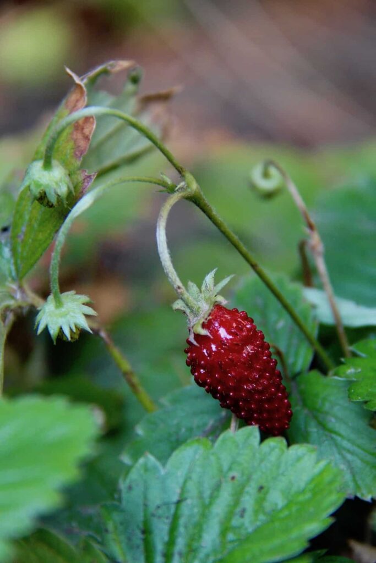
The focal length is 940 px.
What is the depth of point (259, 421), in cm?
11.4
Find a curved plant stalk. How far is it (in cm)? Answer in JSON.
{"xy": [194, 198], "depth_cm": 11.5}
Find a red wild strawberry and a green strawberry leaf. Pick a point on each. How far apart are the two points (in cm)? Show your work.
Red wild strawberry: pixel (239, 369), depth ≈ 11.0 cm
Green strawberry leaf: pixel (70, 156), depth ≈ 11.8 cm
Gap in the image plane ≈ 3.3 cm
Depth gap = 11.8 - 11.0 = 0.8 cm
Distance = √(gap in the image plane² + depth gap²) = √(3.3² + 0.8²) = 3.4 cm
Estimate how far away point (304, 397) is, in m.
0.124
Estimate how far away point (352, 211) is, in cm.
16.4
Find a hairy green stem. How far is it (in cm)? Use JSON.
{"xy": [258, 271], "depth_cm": 12.4}
